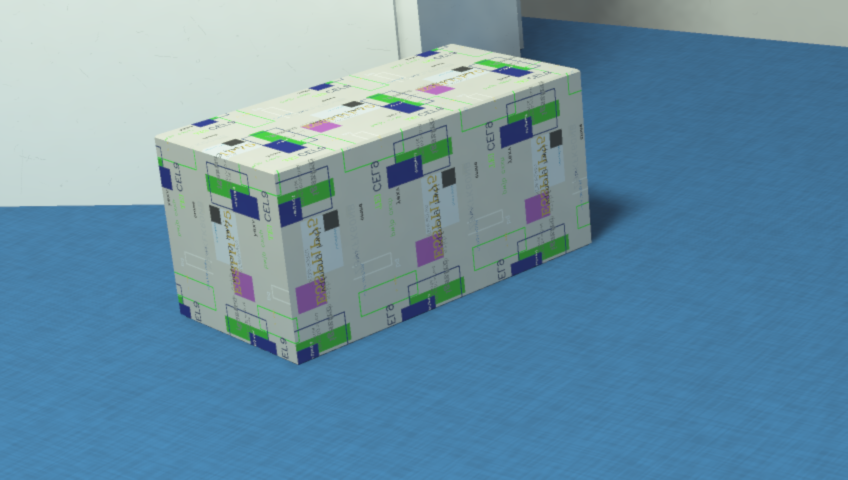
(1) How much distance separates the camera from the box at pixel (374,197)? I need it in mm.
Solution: I'd estimate 618 mm.
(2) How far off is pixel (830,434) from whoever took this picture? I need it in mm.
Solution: Around 535 mm.
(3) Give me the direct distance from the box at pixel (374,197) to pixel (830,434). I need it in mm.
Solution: 169 mm or so.
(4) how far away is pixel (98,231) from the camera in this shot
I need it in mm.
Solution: That's 755 mm.
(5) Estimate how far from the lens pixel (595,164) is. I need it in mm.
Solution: Estimated at 776 mm.
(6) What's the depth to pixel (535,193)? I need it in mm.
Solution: It's about 666 mm away.
